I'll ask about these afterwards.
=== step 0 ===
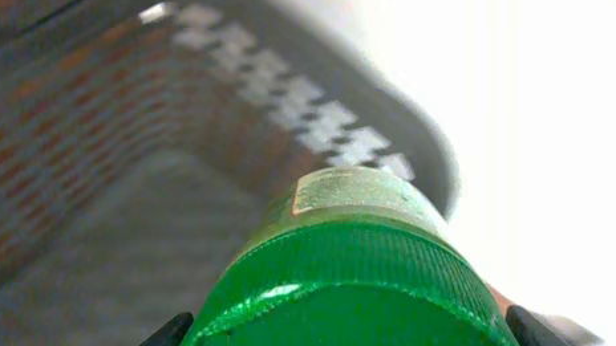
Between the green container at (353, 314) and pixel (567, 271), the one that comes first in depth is the green container at (353, 314).
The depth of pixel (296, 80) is three hundred fifty-nine millimetres.
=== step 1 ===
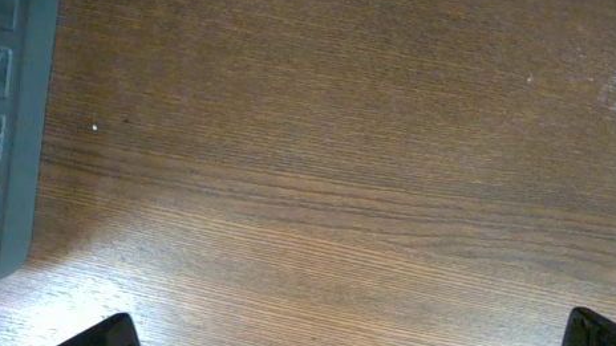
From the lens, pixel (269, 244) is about two hundred eighty-eight millimetres away.
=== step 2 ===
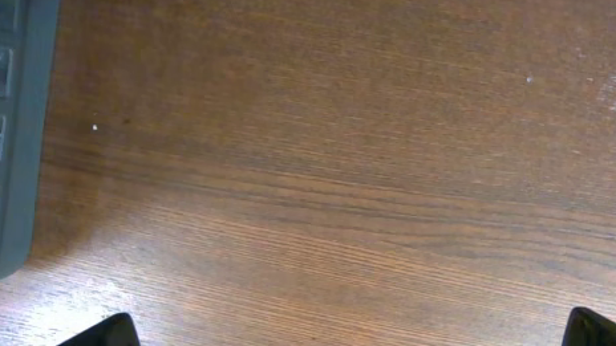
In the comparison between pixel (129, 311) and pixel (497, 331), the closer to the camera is pixel (497, 331).
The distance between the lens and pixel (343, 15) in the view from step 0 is four hundred fifty-six millimetres.
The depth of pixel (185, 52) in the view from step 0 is three hundred ninety millimetres.
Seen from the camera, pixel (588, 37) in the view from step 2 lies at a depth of two hundred forty-four millimetres.
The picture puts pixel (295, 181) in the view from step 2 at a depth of two hundred eighty-two millimetres.
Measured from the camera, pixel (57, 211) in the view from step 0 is four hundred twenty-five millimetres away.
